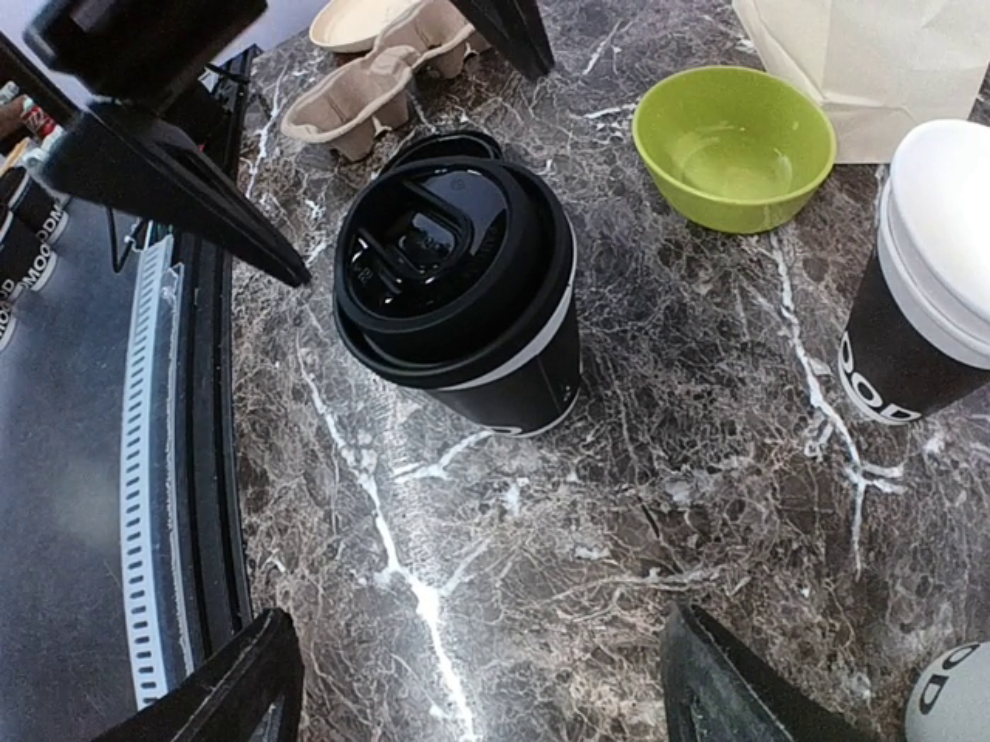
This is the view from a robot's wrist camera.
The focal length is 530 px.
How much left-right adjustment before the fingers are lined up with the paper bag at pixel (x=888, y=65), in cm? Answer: 21.4 right
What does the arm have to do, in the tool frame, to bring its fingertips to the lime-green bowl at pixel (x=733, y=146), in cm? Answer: 15.4 right / 9.2 up / 25.1 forward
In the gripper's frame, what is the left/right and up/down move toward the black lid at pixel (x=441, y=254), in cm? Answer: 1.3 left / 4.9 up
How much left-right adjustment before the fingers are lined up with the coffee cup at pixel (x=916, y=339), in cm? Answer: 14.8 right
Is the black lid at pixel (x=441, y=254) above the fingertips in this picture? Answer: yes
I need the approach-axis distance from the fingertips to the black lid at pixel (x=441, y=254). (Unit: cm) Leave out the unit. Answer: 10.5
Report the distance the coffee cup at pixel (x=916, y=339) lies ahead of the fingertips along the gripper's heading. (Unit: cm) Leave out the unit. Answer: 6.8
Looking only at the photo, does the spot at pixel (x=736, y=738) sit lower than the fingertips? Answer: yes
